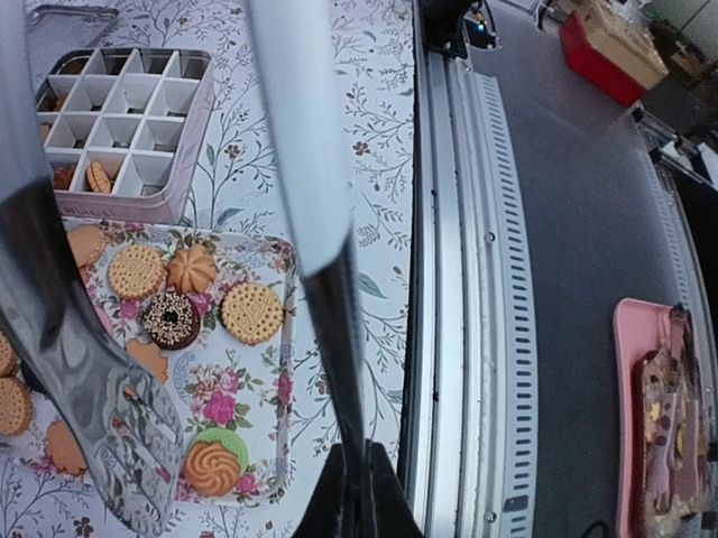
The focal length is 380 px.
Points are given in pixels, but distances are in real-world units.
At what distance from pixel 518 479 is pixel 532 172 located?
0.356m

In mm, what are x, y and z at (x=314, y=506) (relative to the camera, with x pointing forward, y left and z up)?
(64, 8, -47)

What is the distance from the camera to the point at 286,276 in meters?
0.312

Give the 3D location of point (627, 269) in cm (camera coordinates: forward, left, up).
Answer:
(42.9, -36.8, -0.7)

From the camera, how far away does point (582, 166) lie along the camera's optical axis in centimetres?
48.1

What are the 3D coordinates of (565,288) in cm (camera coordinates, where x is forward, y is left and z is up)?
(38.6, -23.6, -2.7)

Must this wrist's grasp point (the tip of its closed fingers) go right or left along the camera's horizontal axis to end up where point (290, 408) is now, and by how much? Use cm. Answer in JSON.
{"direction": "left", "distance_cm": 4.8}

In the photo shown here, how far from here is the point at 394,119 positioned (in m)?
0.414

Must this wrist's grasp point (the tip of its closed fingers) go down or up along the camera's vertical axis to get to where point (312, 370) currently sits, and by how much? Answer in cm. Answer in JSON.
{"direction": "down", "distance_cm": 3.2}

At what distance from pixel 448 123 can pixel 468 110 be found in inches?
1.89

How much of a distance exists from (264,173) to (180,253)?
0.114 m

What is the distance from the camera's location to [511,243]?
387 mm

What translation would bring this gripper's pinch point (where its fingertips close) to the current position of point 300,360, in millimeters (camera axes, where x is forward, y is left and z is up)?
(199, 44, -24)

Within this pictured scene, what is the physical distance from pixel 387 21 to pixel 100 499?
0.662 metres

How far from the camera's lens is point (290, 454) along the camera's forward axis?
0.252 m

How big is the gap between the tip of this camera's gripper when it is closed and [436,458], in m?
0.235

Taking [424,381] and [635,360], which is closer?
[424,381]

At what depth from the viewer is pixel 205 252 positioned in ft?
0.982

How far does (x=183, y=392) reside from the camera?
25.9cm

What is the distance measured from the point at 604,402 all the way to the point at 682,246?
0.384 metres

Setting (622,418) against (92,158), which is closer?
(92,158)

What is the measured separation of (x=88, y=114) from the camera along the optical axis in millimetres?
268

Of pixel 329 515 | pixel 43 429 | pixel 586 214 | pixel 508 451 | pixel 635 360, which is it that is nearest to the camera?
pixel 329 515

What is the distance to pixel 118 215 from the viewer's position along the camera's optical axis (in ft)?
0.893

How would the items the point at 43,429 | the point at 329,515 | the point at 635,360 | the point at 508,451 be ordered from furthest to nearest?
the point at 635,360
the point at 508,451
the point at 43,429
the point at 329,515

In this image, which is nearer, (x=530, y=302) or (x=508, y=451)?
(x=508, y=451)

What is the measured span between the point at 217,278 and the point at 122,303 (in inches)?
3.26
